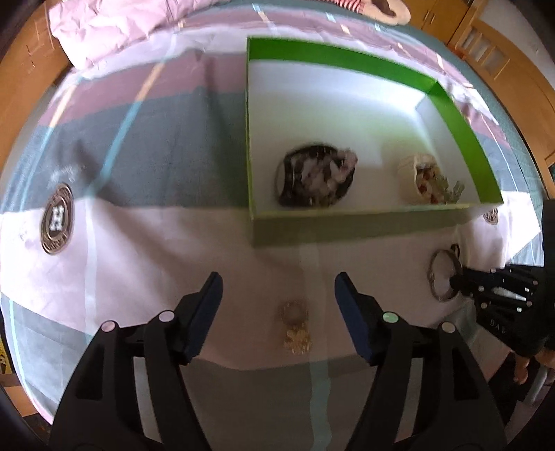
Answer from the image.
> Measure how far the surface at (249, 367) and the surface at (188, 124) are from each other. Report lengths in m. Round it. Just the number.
0.24
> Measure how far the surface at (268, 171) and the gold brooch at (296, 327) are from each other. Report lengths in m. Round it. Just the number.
0.13
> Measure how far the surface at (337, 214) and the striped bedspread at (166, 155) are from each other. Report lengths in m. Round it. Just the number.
0.17
